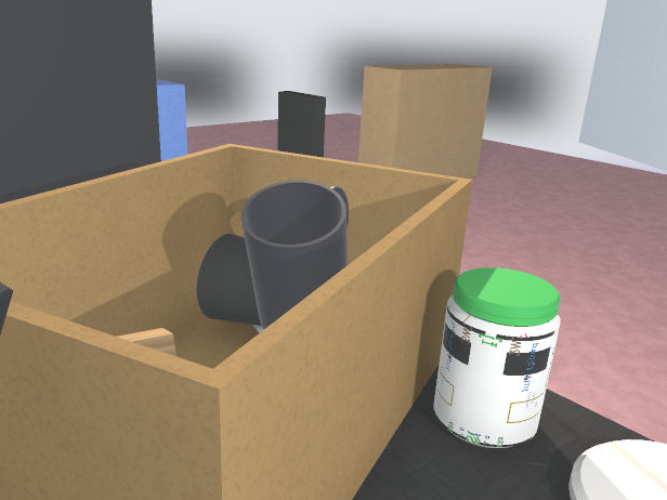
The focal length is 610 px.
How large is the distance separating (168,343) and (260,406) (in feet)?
0.59

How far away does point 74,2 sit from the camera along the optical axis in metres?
0.86

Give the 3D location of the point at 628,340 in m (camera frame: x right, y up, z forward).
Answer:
(0.983, -0.303, 2.036)

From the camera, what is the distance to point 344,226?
0.44m

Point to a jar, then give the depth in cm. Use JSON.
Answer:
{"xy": [496, 356], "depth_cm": 42.5}

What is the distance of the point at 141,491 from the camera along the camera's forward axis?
25.9 cm

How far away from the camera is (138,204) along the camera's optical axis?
520 millimetres

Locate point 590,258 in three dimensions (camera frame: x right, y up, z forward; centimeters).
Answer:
(116.0, -3.9, 276.4)

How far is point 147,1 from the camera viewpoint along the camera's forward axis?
0.93m

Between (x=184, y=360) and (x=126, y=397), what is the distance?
0.106ft

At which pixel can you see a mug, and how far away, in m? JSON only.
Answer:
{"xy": [293, 224], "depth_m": 0.498}

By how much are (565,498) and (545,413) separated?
0.10 m

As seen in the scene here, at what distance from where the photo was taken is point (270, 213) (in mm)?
480

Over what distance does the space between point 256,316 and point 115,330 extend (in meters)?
0.12

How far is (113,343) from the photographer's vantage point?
244mm

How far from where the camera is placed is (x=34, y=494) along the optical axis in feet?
0.98
